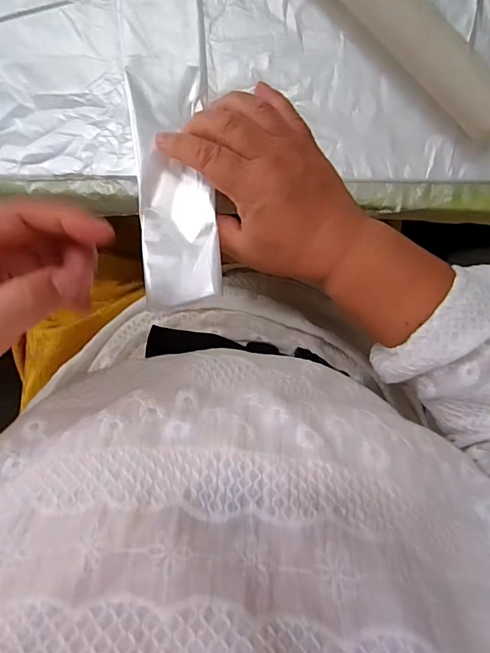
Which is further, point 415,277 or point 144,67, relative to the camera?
point 144,67

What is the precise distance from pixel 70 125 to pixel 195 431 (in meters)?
0.25

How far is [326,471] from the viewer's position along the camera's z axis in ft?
0.74

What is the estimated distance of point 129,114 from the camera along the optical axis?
340 millimetres

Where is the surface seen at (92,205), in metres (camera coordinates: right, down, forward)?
(-0.120, -0.095, 0.351)

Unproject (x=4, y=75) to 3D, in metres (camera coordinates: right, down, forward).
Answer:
(-0.178, -0.186, 0.330)

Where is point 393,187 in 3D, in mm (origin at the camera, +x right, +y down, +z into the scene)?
(125, -116, 375)

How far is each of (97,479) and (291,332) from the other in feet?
0.72

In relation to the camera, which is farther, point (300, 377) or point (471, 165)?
point (471, 165)

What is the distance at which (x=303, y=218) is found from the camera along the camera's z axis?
0.31m

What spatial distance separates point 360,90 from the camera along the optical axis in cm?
36.1

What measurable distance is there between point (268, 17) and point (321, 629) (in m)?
0.40

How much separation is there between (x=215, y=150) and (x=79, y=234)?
12.0 centimetres

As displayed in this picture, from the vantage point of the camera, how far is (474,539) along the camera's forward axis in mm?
222

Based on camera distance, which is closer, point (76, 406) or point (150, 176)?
point (76, 406)

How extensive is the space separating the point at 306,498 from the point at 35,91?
1.115 ft

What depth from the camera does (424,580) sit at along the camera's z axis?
0.621 ft

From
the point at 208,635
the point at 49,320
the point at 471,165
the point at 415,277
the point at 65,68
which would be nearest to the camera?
the point at 208,635

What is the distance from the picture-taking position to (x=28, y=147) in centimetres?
33.8

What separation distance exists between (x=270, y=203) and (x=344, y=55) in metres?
0.15

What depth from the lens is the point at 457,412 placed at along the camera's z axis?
31.2 cm

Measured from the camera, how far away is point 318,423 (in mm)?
252

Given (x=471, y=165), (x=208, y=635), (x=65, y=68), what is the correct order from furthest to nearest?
(x=471, y=165) → (x=65, y=68) → (x=208, y=635)
